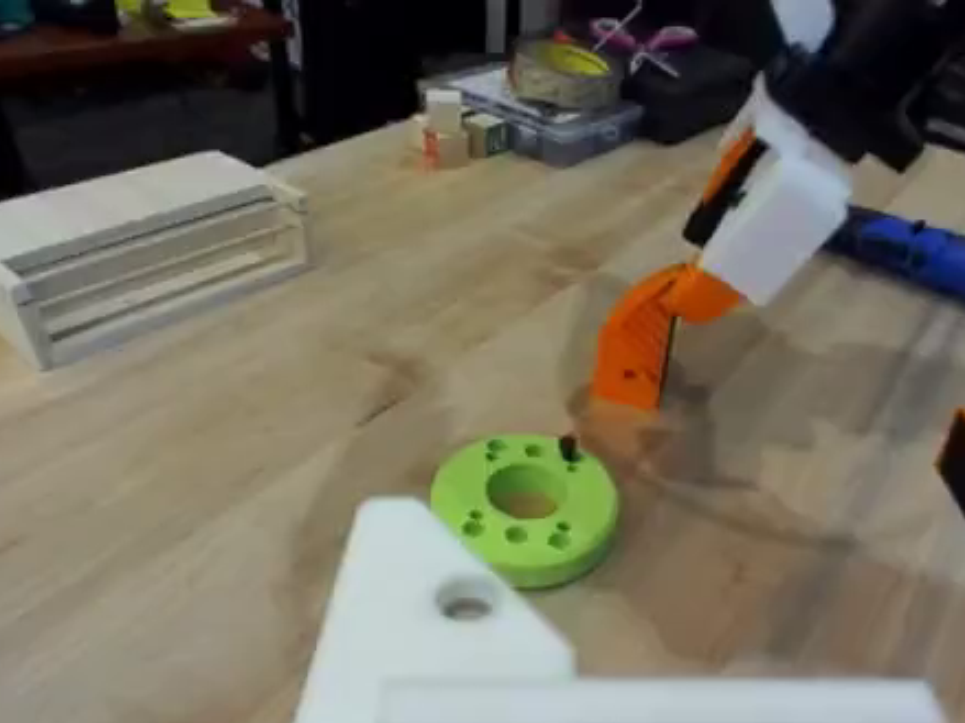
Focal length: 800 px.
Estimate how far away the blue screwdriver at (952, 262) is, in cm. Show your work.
Real span: about 4.7 cm
Opposite edges: (943, 294), (961, 233)
Apparent span = sqrt((961 - 943)^2 + (294 - 233)^2) = 64 px
Depth = focal length * real span / apparent span = 800 * 4.7 / 64 = 58.8 cm
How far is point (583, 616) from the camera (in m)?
0.345
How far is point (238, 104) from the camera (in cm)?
322.0
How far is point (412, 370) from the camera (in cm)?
47.8
